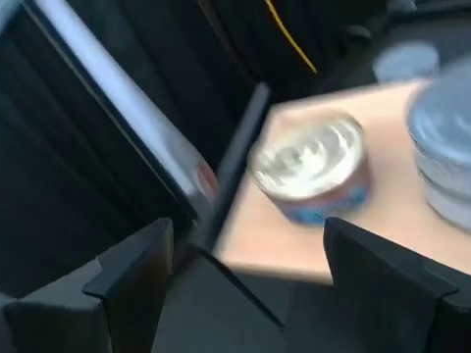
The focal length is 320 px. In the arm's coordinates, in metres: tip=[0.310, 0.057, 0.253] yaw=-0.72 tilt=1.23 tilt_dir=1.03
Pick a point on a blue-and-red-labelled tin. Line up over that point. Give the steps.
Blue-and-red-labelled tin: at (309, 168)
Where the gripper would land: (329, 349)
Offset right in the picture ≈ 0.024 m (measured parallel to the ground, though from here the point appears left of the landing spot)
Offset up in the picture ≈ 0.105 m
Picture right, in the arm's axes = (cos(yaw), sin(yaw)) = (cos(-0.72), sin(-0.72)) = (0.752, -0.659)
Picture up, in the arm's axes = (-sin(yaw), cos(yaw)) = (0.659, 0.752)
Move = offset right × picture right + offset up × picture up = 0.024 × (0.752, -0.659) + 0.105 × (0.659, 0.752) = (0.087, 0.063) m
New position = tip + move = (0.310, 0.057) + (0.087, 0.063) = (0.397, 0.120) m
Distance to move = √(0.087² + 0.063²) = 0.107 m
Already lined up (within 0.02 m)? 0.107 ≥ 0.02, so no
